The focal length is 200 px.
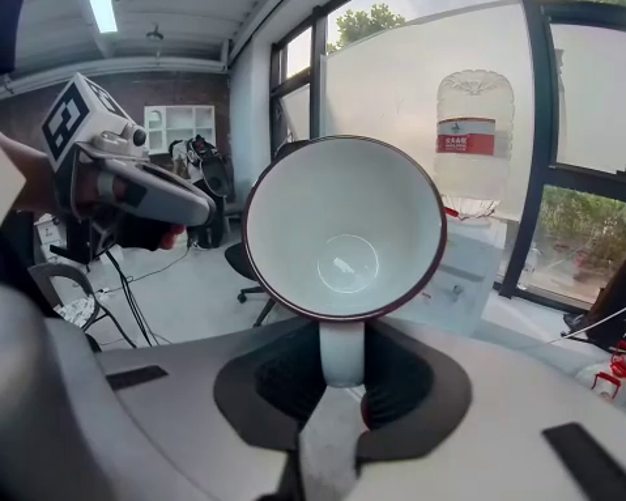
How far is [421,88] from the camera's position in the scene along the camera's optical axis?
837mm

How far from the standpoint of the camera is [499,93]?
267 mm

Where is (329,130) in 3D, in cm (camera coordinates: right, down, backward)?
(12.8, -111.9, -162.6)

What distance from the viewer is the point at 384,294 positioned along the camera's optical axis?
84 millimetres

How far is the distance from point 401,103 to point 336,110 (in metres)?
0.690

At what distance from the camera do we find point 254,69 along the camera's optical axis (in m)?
1.936

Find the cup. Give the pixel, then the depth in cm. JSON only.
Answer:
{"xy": [343, 226], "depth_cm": 10.2}

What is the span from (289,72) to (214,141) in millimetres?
1661

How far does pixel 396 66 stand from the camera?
89.4cm

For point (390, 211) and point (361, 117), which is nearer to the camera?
point (390, 211)

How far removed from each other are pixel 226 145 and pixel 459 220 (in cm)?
369.8

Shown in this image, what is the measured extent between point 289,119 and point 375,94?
1.354 m

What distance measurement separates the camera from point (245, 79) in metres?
2.129

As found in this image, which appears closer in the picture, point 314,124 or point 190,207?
point 190,207

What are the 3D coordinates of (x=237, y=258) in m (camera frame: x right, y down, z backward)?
(-0.498, 0.058, -1.304)

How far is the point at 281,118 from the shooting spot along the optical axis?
7.399 feet

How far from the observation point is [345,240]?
0.336 ft

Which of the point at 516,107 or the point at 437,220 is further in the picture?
the point at 516,107
